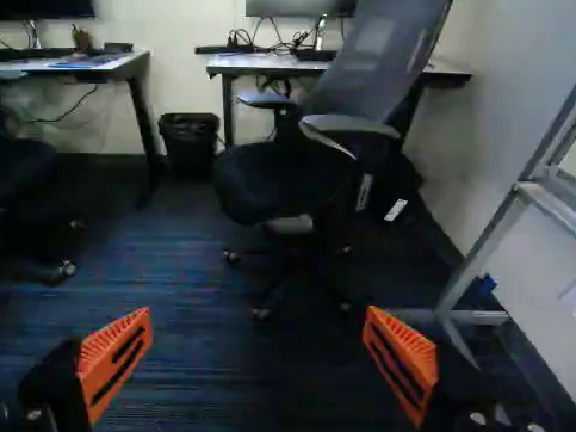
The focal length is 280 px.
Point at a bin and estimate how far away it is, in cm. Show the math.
Pixel: (189, 134)
Edges: (189, 113), (189, 179)
Size in the image = 179 - 113 = 66 px
Actual size: about 43.3 cm
Depth = focal length * actual size / size in the image = 280 * 43.3 / 66 = 183.7 cm
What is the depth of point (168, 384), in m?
0.97
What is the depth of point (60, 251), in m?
1.46
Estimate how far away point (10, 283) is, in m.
1.29
